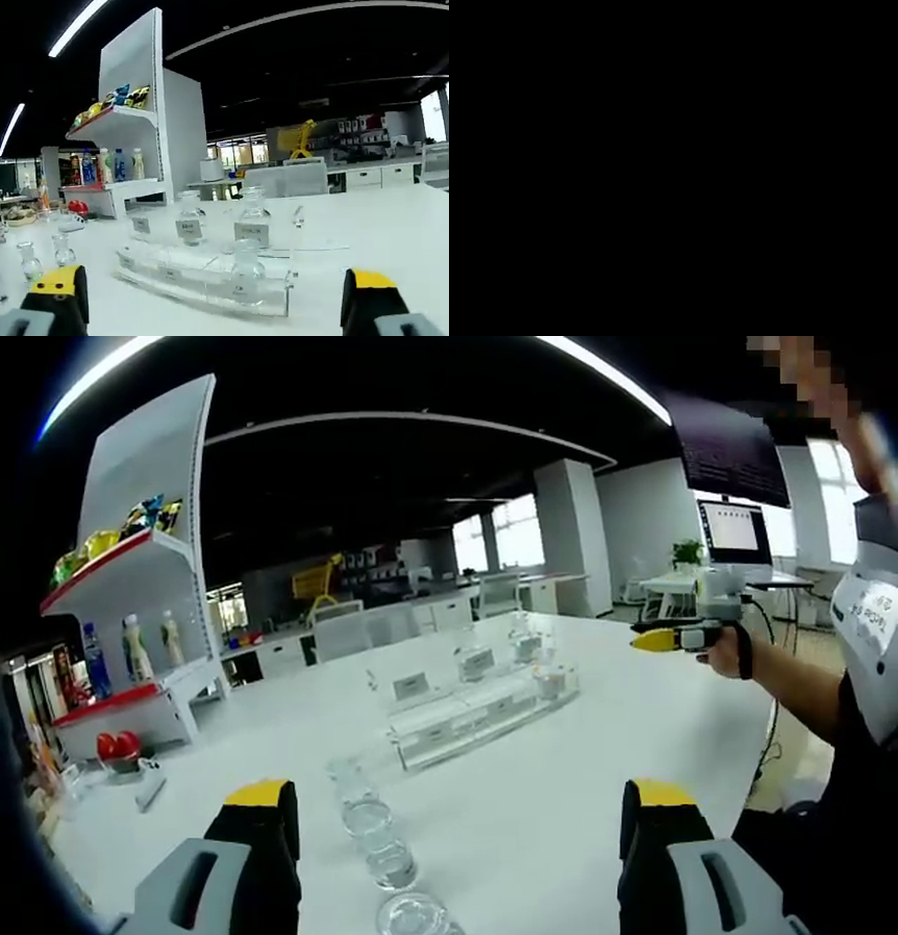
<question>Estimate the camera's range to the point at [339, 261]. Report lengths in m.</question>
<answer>About 0.33 m.</answer>
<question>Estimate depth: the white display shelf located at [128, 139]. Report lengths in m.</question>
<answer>Roughly 1.27 m from the viewpoint.</answer>
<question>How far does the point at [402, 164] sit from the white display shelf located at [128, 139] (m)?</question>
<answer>Around 2.53 m, point to point.</answer>
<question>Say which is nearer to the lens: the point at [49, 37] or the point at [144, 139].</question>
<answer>The point at [144, 139] is the nearer one.</answer>
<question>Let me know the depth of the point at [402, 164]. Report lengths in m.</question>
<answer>The depth is 1.76 m.</answer>
